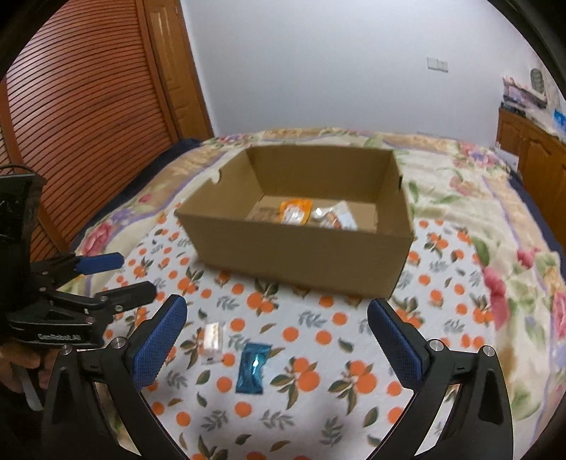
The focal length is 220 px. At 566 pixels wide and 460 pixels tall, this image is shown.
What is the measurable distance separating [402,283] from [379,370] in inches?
5.35

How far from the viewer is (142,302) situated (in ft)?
0.46

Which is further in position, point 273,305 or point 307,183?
point 307,183

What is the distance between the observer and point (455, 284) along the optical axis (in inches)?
9.75

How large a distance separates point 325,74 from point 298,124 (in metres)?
0.49

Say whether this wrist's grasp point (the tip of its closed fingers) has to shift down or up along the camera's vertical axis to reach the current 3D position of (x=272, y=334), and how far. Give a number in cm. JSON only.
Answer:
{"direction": "down", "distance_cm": 9.3}

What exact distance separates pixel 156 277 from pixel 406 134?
3.248ft

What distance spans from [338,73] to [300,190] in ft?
4.54

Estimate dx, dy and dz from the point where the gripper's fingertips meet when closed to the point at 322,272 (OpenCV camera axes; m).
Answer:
(0.056, 0.010, 0.136)

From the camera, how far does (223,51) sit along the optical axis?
130.5cm

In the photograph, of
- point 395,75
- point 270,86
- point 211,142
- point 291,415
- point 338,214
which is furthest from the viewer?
point 270,86

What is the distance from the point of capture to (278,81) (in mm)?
1410

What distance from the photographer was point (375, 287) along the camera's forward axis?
0.828ft

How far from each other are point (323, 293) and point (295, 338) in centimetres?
7.7

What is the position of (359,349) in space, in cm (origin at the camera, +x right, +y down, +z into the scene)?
(9.9, 13.8, 22.4)

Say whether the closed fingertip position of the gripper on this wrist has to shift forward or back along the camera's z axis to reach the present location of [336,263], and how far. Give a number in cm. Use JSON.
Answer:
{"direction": "forward", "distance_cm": 11.4}

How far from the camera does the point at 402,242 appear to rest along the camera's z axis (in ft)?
0.63

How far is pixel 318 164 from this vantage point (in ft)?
1.36

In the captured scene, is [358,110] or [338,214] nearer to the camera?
[338,214]

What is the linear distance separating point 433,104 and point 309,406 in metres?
1.86

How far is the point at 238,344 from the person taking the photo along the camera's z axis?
256 millimetres

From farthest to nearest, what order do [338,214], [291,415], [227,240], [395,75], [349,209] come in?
1. [395,75]
2. [349,209]
3. [338,214]
4. [227,240]
5. [291,415]

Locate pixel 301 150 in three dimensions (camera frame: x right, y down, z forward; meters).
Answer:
(0.049, -0.167, 0.406)

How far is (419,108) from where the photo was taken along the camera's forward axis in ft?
3.81

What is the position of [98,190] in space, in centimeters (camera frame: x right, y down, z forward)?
(-65.0, -16.2, 58.5)

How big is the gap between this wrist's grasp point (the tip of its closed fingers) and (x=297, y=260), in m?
0.14
